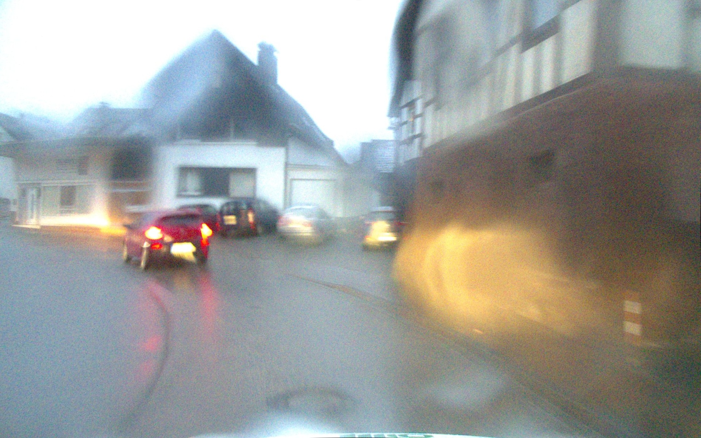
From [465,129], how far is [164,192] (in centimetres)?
2249

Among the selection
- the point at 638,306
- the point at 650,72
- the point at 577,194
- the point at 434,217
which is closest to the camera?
the point at 650,72

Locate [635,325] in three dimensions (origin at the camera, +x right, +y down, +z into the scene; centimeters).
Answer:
(282, 106, 595)

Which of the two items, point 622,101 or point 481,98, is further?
point 481,98

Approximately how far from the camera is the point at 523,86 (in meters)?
8.39

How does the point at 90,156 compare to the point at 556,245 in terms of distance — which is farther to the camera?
the point at 90,156

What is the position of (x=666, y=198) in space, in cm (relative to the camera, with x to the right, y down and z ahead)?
(338, -18, 643)

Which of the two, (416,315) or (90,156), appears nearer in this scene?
(416,315)

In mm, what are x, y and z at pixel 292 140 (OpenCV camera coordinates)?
(-3202, -3619, 29924)

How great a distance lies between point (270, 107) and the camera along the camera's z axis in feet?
94.7

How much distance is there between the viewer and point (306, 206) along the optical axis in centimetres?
2373

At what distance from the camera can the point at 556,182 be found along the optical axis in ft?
25.1

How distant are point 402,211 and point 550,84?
1324 cm

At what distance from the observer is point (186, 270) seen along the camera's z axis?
14.5m

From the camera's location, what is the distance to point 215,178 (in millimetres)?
29348

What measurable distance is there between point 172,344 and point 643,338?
17.5 ft

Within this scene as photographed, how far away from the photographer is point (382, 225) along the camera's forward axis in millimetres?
20705

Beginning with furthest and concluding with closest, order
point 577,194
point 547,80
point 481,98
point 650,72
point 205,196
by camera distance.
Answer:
point 205,196 → point 481,98 → point 547,80 → point 577,194 → point 650,72

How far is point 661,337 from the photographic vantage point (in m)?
6.42

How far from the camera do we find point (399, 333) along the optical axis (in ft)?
25.1

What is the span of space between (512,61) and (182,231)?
29.9 feet

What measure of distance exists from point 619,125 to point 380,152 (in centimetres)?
6821

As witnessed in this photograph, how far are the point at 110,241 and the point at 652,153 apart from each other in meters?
29.9
